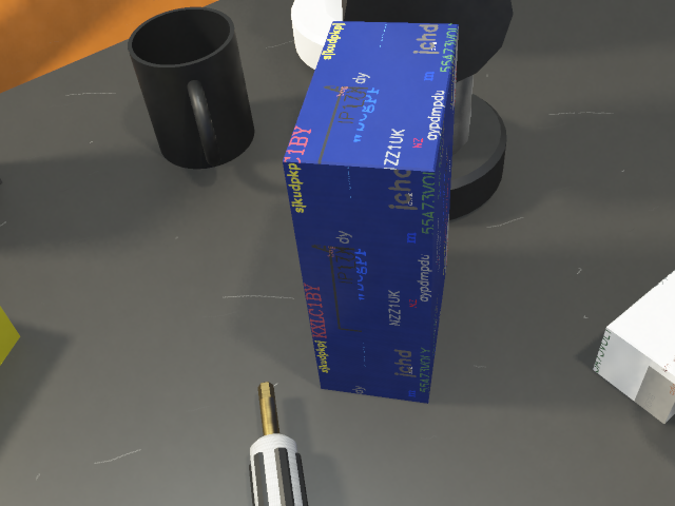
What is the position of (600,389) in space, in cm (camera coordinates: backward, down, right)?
(-40.4, 7.2, 13.8)

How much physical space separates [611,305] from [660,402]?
0.242 feet

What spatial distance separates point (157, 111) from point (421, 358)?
0.26m

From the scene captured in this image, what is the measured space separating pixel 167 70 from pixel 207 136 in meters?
0.05

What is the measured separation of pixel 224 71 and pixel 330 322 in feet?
0.71

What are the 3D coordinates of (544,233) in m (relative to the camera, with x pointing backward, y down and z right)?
(-0.480, -0.012, 0.129)

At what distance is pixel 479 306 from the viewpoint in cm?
44.6

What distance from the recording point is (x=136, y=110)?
601 mm

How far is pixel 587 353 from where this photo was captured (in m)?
0.42

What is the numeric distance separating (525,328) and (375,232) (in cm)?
16.0

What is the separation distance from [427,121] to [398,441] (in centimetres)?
17.5

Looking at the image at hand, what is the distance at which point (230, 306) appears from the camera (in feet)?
1.51

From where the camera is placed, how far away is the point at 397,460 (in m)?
0.39

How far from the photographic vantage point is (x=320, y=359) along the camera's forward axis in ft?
1.29

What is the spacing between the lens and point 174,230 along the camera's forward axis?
19.96 inches

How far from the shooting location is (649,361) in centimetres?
37.1

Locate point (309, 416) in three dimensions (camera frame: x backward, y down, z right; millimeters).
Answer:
(-405, 88, -15)

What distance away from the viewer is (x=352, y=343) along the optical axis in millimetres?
376
